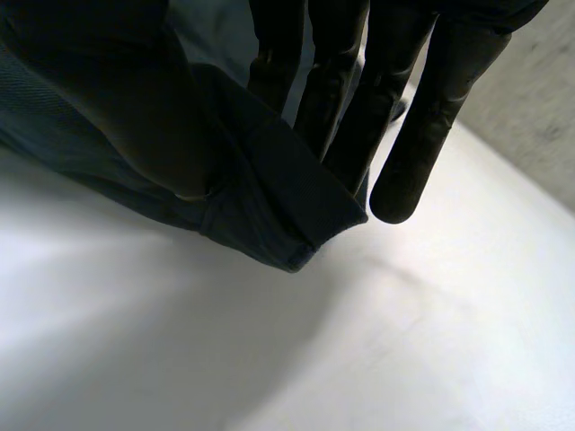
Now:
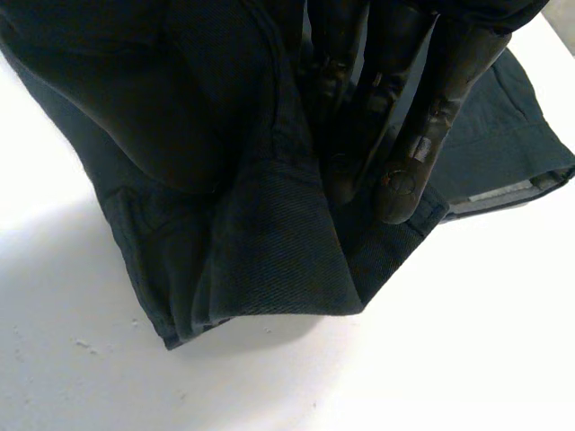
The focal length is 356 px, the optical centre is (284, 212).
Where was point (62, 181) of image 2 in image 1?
out of view
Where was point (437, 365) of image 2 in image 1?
out of view
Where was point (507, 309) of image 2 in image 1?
out of view
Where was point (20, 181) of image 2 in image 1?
out of view
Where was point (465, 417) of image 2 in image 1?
out of view
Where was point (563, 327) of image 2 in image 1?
out of view
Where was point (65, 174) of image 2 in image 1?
out of view
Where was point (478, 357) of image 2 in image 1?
out of view
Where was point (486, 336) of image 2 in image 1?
out of view
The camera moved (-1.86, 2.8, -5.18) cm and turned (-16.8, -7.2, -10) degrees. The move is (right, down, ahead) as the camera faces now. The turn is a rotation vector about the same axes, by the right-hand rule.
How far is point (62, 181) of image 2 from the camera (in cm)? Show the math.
Match in image 1: out of view, so can't triangulate
Depth ~ 13.4 cm
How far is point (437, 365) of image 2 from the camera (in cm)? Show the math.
Match in image 1: out of view, so can't triangulate
Depth ~ 18.3 cm
